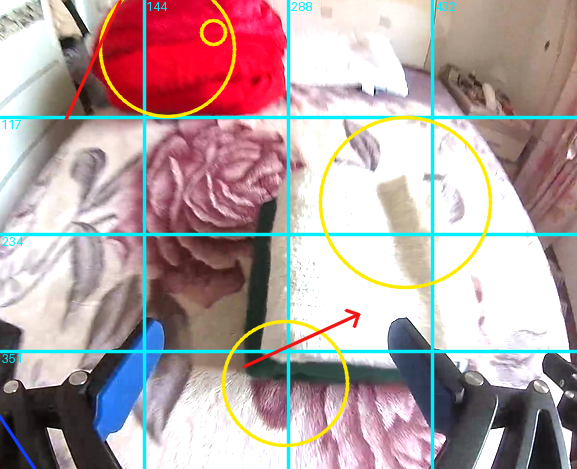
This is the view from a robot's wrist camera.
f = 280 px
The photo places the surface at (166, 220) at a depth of 46.4cm.
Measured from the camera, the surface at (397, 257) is 33.8cm away.
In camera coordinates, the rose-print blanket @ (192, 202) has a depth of 48.9cm.
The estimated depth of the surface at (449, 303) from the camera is 29.6cm.
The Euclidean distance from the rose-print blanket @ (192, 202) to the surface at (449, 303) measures 44.3cm.
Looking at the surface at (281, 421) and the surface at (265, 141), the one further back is the surface at (265, 141).
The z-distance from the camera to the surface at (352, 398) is 31.5cm.
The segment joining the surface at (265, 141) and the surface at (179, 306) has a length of 39.9cm.
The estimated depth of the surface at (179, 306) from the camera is 38.1cm.
